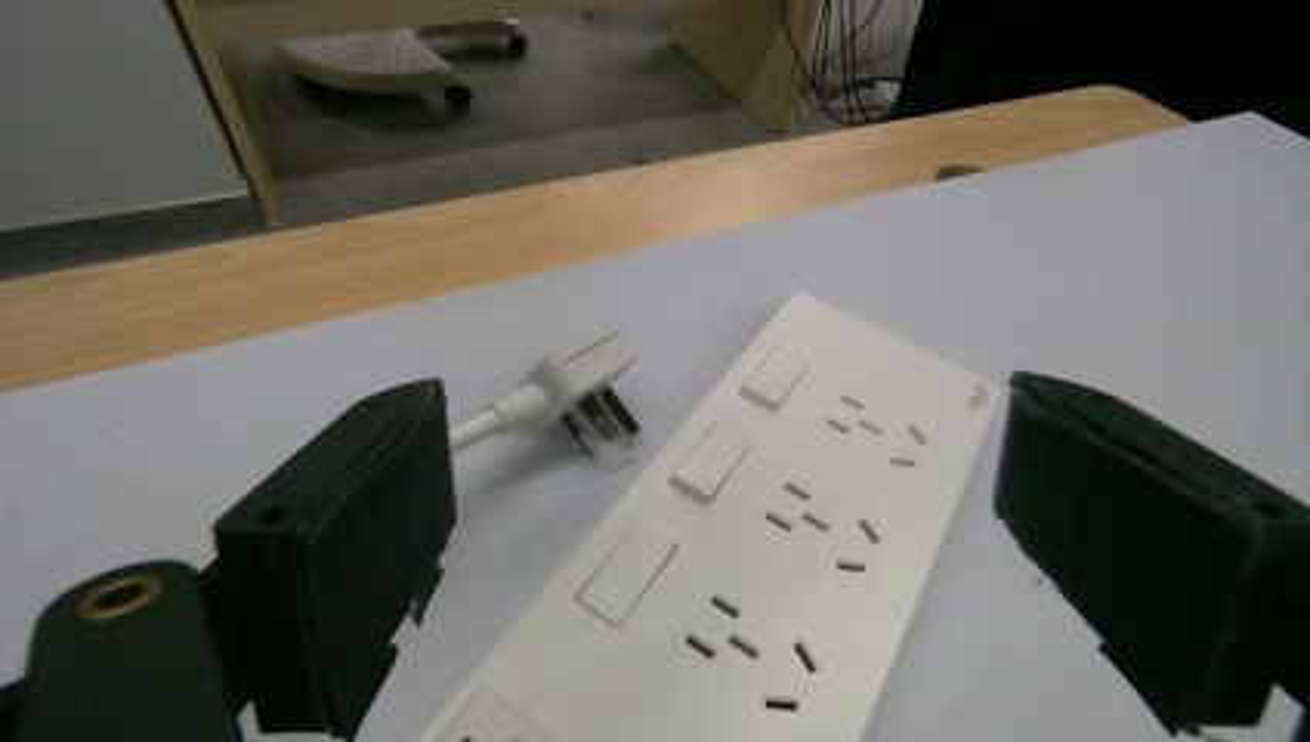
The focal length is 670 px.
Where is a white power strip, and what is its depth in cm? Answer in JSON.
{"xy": [712, 626], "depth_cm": 17.3}
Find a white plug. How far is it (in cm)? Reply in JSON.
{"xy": [566, 384], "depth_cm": 21.1}
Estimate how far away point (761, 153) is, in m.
0.430
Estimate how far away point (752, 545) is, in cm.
18.9
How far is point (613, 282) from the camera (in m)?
0.299
